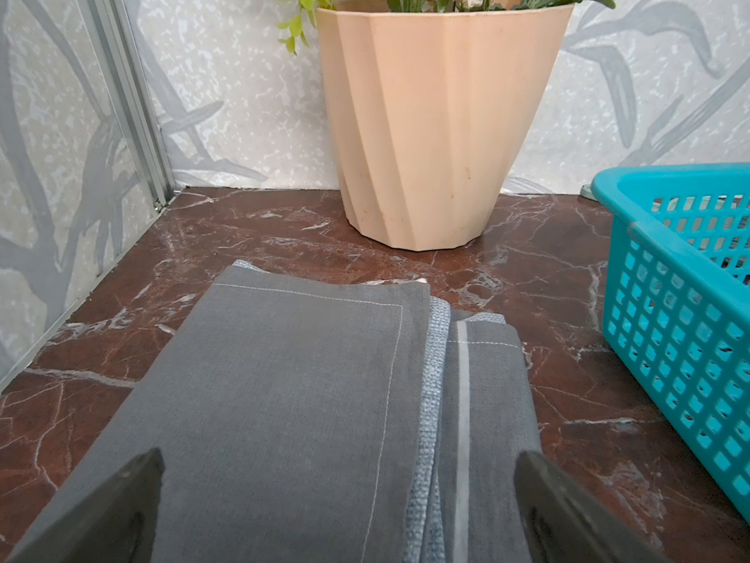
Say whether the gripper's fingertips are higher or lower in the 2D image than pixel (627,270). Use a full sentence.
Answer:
In the 2D image, the gripper's fingertips appear lower than pixel (627,270).
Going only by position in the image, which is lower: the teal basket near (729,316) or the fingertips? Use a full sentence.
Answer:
The fingertips are lower in the image.
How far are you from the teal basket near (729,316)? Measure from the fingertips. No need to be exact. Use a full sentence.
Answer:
Measured from the fingertips, the teal basket is 16 centimeters away.
